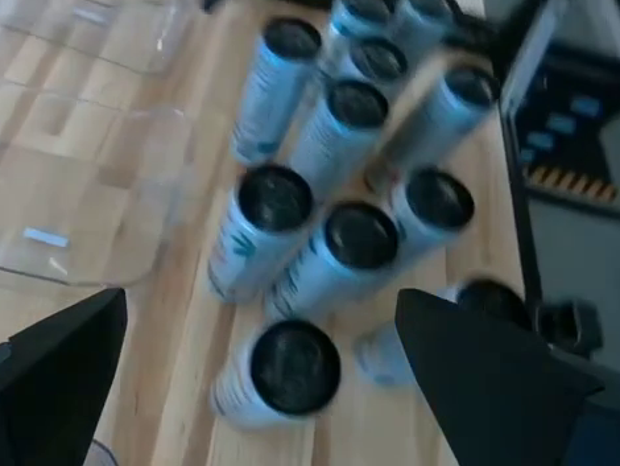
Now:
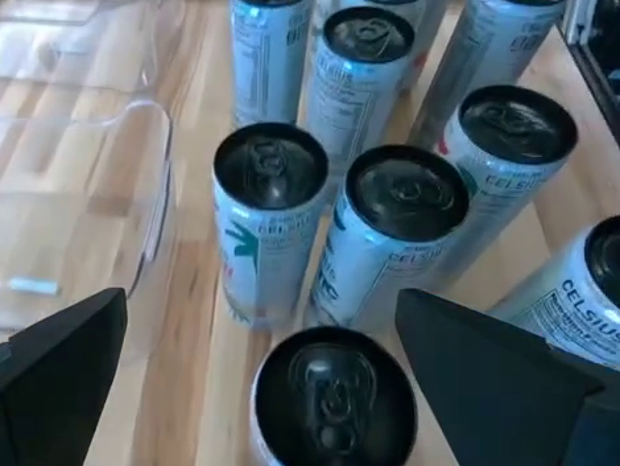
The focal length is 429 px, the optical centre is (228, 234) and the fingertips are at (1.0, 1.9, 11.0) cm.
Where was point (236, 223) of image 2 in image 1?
[242, 234]
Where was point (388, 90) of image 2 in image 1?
[362, 148]
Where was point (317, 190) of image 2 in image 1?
[302, 221]
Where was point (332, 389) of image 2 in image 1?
[293, 359]
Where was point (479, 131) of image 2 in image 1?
[415, 199]
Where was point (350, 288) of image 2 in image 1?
[308, 290]
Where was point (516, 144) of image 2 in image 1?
[436, 213]
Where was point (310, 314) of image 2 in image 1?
[269, 297]
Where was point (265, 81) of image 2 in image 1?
[269, 110]
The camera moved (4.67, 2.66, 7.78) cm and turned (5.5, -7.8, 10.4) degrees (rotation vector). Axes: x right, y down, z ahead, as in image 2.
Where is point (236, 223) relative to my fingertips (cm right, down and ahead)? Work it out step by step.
Same point in image 1: (242, 234)
Lens distortion: small
Corrected for the turn = (242, 234) rotated by (-5.5, 7.8, -10.4) degrees = (305, 267)
Shift in x = 305 − 236 = 69 px
Pixels from centre = 305 − 228 = 77 px
Depth = (focal length × move right − pixels from centre × move ahead) ÷ shift = (429 × 4.67 − 77 × 7.78) ÷ 69 = (2003.43 − 599.06) ÷ 69 = 1404.37 ÷ 69 = 20.4 cm
Right of the camera = (x − centre x) × depth ÷ focal length = (236 − 228) × 20.4 ÷ 429 = 0.4 cm
Down from the camera = (y − centre y) × depth ÷ focal length = (223 − 234) × 20.4 ÷ 429 = -0.5 cm
Offset = (right, down, depth) − fingertips = (0.4, -0.5, 20.4) − (1.0, 1.9, 11.0) = (-0.6, -2.4, 9.4) cm
Between the fingers? no
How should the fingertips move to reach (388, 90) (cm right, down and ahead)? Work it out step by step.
Same point in image 1: (362, 148)
Lens distortion: small
Corrected for the turn = (362, 148) rotated by (-5.5, 7.8, -10.4) degrees = (411, 158)
Shift in y = 158 − 90 = 68 px
Pixels from centre = 158 − 234 = -76 px
Depth = (focal length × move down − pixels from centre × move ahead) ÷ shift = (429 × 2.66 − (-76) × 7.78) ÷ 68 = (1141.14 − (-591.28)) ÷ 68 = 1732.42 ÷ 68 = 25.5 cm
Right of the camera = (x − centre x) × depth ÷ focal length = (388 − 228) × 25.5 ÷ 429 = 9.5 cm
Down from the camera = (y − centre y) × depth ÷ focal length = (90 − 234) × 25.5 ÷ 429 = -8.6 cm
Offset = (right, down, depth) − fingertips = (9.5, -8.6, 25.5) − (1.0, 1.9, 11.0) = (8.5, -10.5, 14.5) cm
Between the fingers? no
